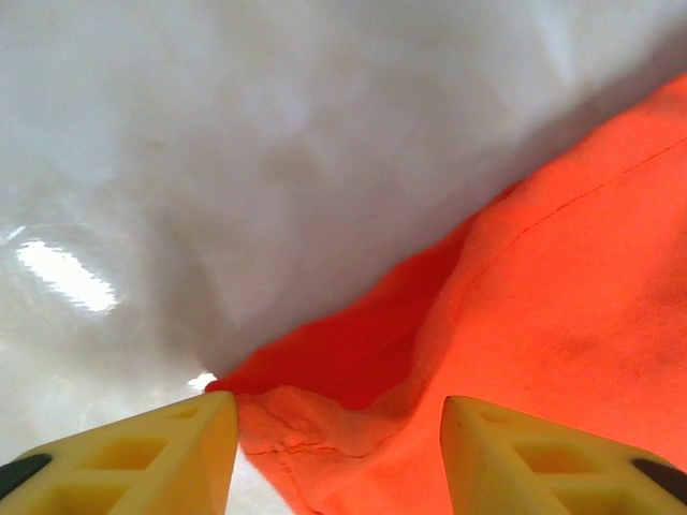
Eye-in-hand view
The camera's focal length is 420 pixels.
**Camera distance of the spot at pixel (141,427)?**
I'd estimate 7.4 centimetres.

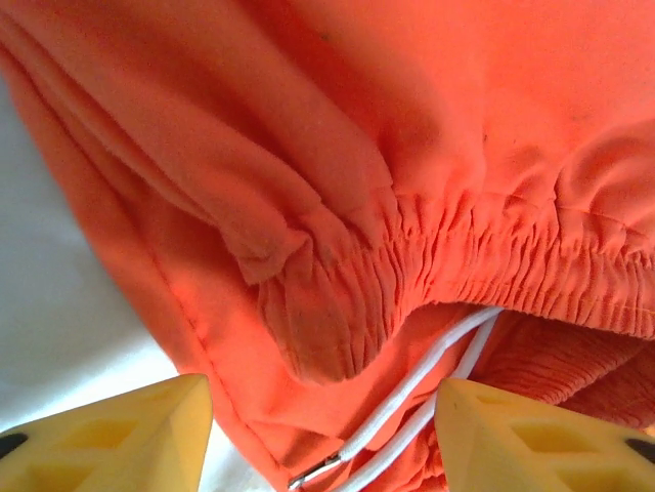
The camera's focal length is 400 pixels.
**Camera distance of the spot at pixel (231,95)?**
I'd estimate 8.1 centimetres.

